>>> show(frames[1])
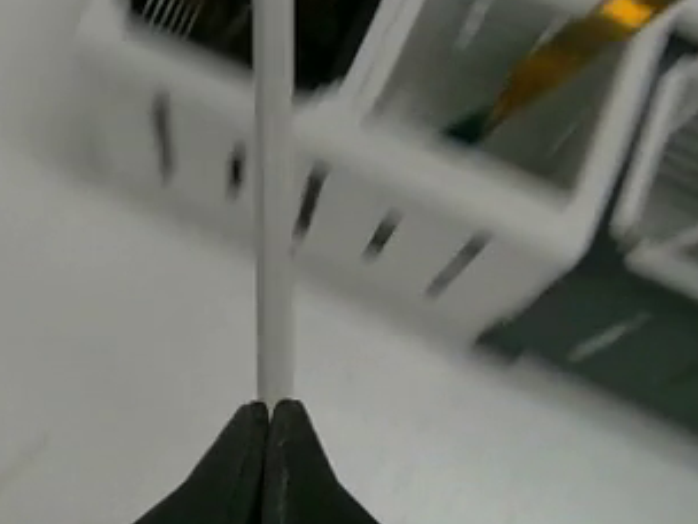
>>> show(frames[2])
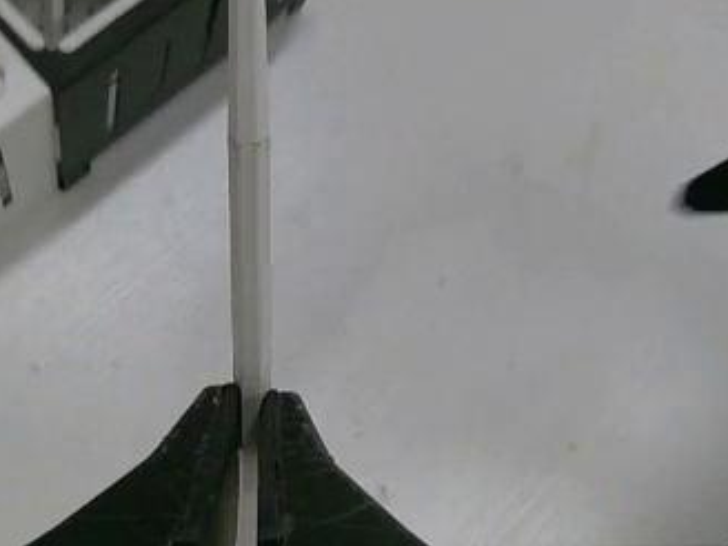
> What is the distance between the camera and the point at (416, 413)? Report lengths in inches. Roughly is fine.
Maybe 20 in.
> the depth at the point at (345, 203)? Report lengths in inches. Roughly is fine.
Looks like 20 in.
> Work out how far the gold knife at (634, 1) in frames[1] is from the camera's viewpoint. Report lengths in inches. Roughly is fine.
13 in, roughly.
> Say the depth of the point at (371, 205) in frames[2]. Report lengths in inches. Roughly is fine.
The point at (371, 205) in frames[2] sits about 20 in away.
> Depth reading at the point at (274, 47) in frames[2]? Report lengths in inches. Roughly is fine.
About 21 in from the camera.
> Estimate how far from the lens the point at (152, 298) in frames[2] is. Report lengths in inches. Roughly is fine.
Depth: 18 in.
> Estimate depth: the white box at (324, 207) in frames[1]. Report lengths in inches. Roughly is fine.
I'd estimate 14 in.
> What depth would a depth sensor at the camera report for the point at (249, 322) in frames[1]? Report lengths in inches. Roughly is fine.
16 in from the camera.
